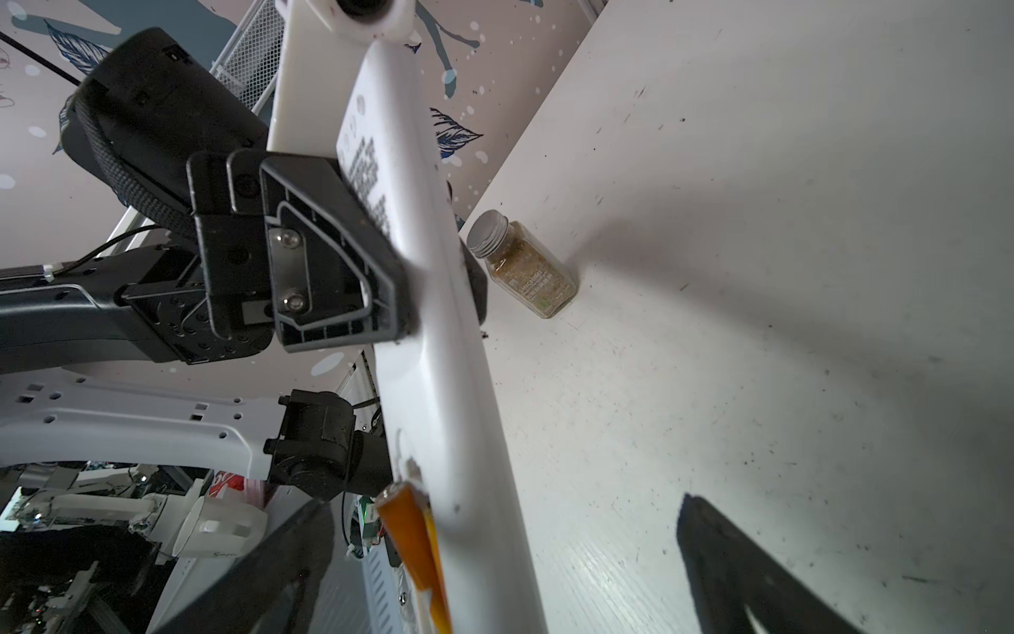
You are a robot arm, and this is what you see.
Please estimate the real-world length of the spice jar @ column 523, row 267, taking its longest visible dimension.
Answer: 118 mm
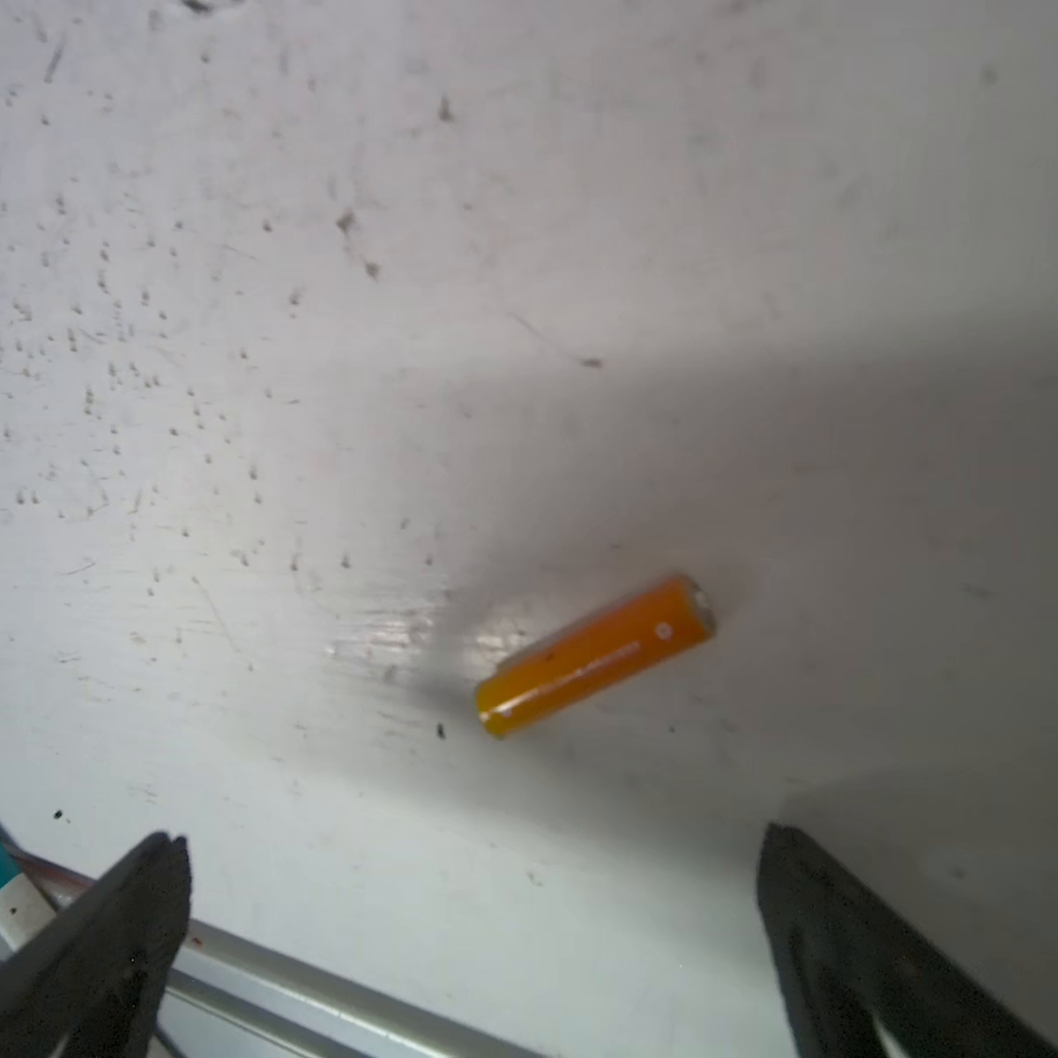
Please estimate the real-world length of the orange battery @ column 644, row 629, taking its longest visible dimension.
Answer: 44 mm
